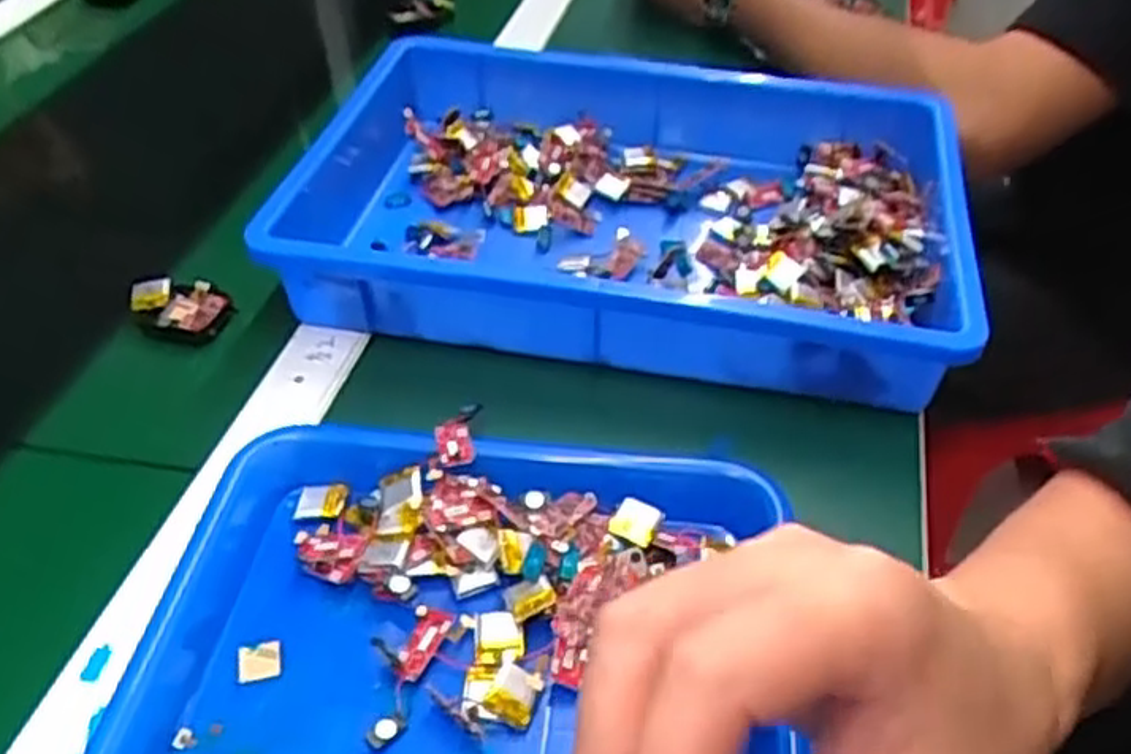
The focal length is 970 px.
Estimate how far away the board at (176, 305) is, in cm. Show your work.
Edge pixels: (129, 301), (235, 310)
Real size ~ 6.1 cm
Apparent size = sqrt((235 - 129)**2 + (310 - 301)**2) = 106 px
Distance = focal length * real size / apparent size = 970 * 6.1 / 106 = 55.8 cm
